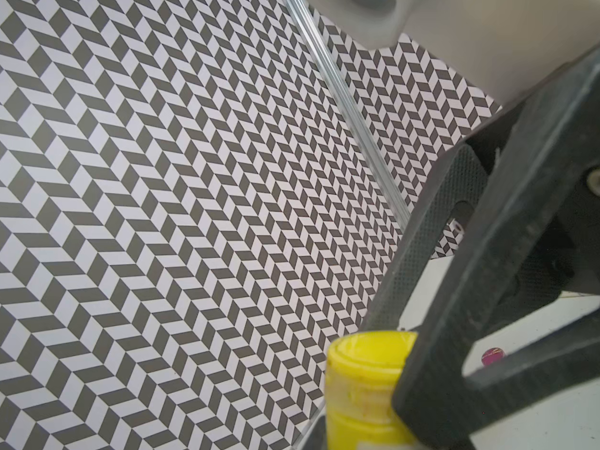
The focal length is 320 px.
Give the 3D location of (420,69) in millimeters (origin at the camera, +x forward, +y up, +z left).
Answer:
(651, 308, -259)

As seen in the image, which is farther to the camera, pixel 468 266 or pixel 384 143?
pixel 384 143

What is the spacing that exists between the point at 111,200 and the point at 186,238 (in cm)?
10.1

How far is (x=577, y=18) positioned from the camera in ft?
0.231

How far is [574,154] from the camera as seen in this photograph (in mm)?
55

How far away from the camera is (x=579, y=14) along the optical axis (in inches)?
2.74

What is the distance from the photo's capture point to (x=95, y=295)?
0.467 metres

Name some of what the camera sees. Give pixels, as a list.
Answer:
- paint jar (363, 433)

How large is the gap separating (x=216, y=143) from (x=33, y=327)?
33.1cm

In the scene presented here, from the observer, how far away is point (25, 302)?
432 mm

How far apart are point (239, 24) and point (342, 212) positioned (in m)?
0.397

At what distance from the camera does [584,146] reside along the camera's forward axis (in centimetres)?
5.4

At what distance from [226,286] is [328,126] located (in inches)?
16.37

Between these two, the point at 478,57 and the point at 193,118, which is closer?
the point at 478,57

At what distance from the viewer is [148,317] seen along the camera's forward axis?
1.613 ft

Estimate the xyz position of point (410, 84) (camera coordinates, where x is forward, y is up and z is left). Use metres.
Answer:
(0.678, 0.289, -0.245)

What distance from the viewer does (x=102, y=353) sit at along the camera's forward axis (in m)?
0.458

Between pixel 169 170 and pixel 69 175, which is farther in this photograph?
pixel 169 170
